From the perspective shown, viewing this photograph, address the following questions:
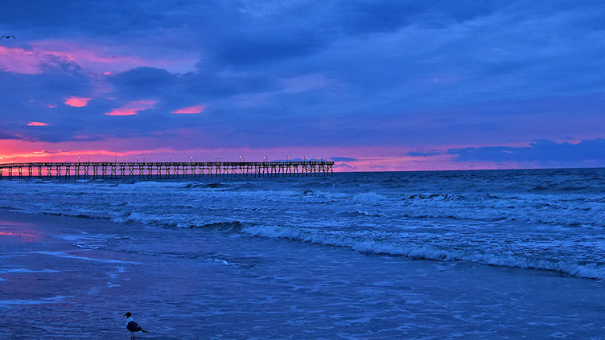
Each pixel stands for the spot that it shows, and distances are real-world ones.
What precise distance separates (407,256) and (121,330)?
8.11 meters

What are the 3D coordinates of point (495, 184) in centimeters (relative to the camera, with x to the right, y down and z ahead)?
(1893, 147, 6201)

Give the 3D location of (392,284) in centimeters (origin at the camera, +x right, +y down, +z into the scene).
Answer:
(148, 189, 1036)

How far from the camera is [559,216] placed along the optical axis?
910 inches

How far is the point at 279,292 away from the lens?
9702 millimetres

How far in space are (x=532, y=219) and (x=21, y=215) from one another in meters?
20.4

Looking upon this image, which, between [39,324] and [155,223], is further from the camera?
[155,223]

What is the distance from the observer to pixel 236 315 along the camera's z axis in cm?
800

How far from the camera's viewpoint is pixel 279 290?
9.91 m

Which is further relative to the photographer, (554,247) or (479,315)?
(554,247)

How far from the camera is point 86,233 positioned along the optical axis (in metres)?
19.5

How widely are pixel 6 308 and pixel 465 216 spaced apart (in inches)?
770

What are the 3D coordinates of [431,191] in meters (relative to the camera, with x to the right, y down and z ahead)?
(10.52, 1.81, 51.56)

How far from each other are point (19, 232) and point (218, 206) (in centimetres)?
1651

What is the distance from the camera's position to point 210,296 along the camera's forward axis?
925 cm

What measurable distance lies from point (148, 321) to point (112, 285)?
9.17 ft

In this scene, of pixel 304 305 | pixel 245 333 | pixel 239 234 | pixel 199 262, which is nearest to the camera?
pixel 245 333

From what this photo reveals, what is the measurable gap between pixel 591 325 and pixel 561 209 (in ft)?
66.9

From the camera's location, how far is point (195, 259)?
537 inches

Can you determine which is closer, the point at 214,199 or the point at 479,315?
the point at 479,315

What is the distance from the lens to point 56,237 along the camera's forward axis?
17.9 metres

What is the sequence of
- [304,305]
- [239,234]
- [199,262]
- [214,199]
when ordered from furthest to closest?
[214,199] > [239,234] > [199,262] > [304,305]

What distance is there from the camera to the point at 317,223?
22834 mm
